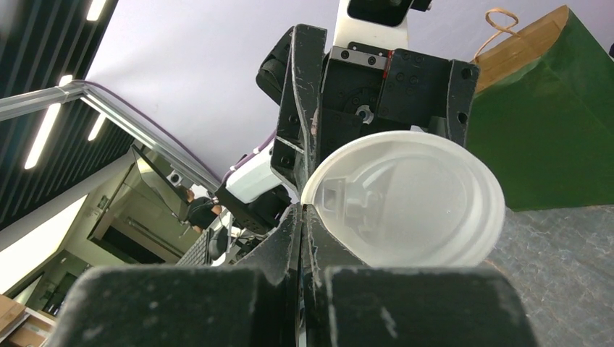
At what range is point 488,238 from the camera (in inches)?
6.13

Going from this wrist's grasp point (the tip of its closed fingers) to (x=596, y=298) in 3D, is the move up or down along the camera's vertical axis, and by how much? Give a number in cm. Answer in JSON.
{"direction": "down", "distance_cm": 14.6}

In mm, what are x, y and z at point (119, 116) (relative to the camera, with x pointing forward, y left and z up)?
(854, 510, 159)

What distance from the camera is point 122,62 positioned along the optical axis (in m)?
0.811

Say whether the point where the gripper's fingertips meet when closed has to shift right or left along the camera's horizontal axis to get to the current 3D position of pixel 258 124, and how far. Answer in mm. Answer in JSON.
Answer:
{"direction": "left", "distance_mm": 126}

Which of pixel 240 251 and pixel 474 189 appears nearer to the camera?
pixel 474 189

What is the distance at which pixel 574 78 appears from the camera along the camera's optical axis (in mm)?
376

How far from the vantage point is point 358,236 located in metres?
0.172

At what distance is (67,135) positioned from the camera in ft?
11.502

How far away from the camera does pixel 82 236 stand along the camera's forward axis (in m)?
4.862

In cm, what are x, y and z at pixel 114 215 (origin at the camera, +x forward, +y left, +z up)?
(499.7, 306.5, -65.1)

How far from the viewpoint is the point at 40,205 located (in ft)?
12.727

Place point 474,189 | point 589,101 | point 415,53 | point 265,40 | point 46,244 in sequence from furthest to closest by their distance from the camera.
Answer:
point 46,244, point 265,40, point 589,101, point 415,53, point 474,189

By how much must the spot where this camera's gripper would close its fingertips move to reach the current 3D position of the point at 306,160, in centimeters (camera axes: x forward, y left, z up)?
(2.6, -0.2, 2.4)

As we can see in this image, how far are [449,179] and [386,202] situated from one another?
0.111 ft

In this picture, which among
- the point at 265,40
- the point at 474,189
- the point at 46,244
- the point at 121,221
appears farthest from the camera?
the point at 121,221

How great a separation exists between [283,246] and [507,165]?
54.0 centimetres

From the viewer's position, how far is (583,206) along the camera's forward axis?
0.496 metres

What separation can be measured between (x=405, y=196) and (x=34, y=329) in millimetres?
4298

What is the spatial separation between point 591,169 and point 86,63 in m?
3.523

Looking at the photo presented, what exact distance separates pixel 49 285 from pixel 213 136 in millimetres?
5483

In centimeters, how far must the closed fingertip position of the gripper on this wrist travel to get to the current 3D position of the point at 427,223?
7.0

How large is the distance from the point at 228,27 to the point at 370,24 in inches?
23.99

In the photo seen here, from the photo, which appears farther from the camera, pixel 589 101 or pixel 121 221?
pixel 121 221

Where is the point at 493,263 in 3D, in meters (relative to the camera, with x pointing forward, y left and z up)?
(0.564, -0.341, -0.162)

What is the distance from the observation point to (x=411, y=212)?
0.547 ft

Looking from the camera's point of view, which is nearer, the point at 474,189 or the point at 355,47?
the point at 474,189
